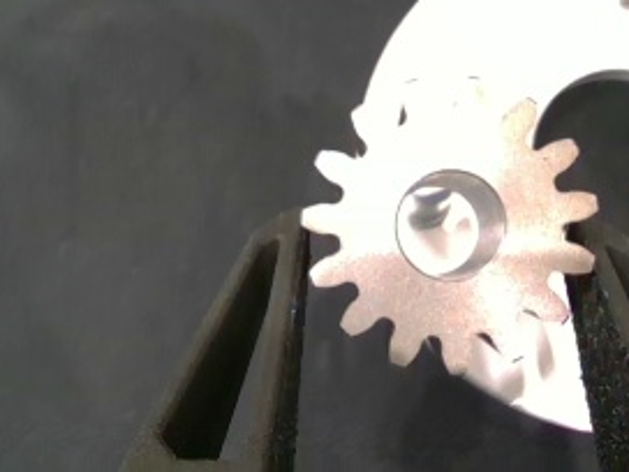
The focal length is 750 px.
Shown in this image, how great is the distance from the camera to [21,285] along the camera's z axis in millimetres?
204

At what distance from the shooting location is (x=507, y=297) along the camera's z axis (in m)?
0.105

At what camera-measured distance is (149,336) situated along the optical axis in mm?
201

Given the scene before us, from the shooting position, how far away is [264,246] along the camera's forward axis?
0.353ft

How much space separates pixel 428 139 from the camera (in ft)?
0.357

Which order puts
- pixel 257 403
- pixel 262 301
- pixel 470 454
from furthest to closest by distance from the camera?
1. pixel 470 454
2. pixel 262 301
3. pixel 257 403

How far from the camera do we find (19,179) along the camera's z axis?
209 mm

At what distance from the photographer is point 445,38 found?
0.660ft

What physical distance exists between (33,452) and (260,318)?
12.4 cm

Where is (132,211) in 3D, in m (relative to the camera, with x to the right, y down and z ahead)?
(-0.048, -0.006, 0.207)

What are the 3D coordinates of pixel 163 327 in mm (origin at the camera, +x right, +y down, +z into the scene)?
(-39, 24, 201)

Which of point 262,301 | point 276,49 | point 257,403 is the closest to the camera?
point 257,403

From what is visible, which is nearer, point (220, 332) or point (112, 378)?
point (220, 332)

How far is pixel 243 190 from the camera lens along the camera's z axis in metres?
0.206

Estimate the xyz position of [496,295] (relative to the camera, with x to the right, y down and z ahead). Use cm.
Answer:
(2.6, 0.8, 10.5)

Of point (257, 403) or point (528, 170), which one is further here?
point (528, 170)

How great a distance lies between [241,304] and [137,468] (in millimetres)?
29

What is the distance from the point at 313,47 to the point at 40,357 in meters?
0.111

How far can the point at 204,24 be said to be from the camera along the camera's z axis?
215 millimetres

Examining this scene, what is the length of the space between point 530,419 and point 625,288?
101mm

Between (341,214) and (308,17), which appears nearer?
(341,214)

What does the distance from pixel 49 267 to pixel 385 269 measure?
12.7 cm

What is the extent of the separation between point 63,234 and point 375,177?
0.124 metres
